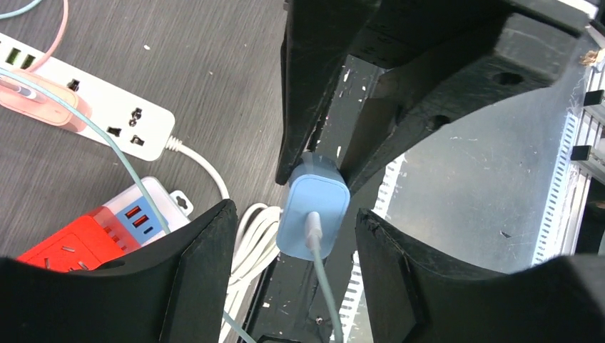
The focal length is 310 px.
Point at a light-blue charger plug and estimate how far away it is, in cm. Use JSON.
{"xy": [320, 194], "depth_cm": 13.9}
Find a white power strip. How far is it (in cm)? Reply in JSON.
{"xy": [141, 139], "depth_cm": 26.6}
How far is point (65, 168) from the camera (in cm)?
27.0
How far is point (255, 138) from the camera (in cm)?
33.9
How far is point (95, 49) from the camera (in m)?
0.277
